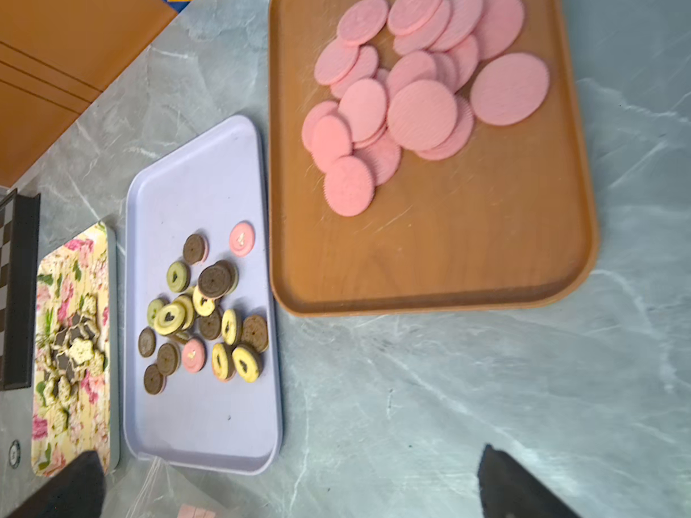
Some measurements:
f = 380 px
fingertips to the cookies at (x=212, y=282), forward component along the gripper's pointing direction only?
Around 246 mm forward.

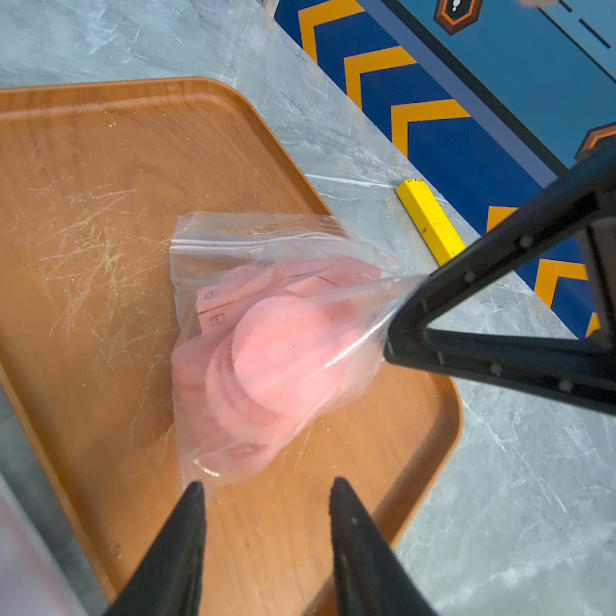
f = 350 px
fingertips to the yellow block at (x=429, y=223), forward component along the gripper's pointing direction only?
Around 248 mm forward.

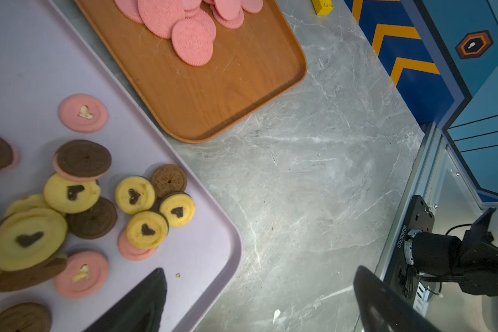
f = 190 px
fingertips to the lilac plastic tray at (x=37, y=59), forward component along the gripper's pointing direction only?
Around 113 mm forward.

